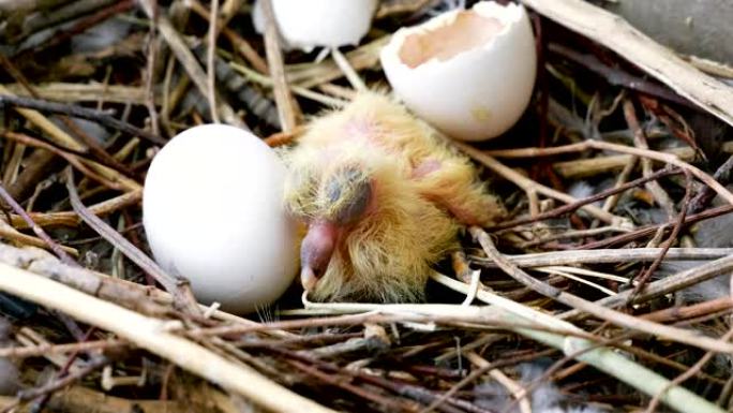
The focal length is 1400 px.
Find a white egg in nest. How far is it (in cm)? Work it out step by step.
Location: (222, 217)
Edges: (185, 131), (258, 307)
Apparent size = √((258 − 185)² + (307 − 131)²) = 191 px
Physical size ≈ 3.6 cm
Depth = focal length × physical size / apparent size = 1400 × 3.6 / 191 = 26.4 cm
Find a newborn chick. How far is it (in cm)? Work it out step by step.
Location: (379, 202)
Edges: (367, 298), (390, 101)
Apparent size = √((390 − 367)² + (298 − 101)²) = 198 px
Physical size ≈ 4.0 cm
Depth = focal length × physical size / apparent size = 1400 × 4.0 / 198 = 28.3 cm
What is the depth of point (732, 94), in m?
0.277
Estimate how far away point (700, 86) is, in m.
0.279
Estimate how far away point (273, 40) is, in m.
0.326
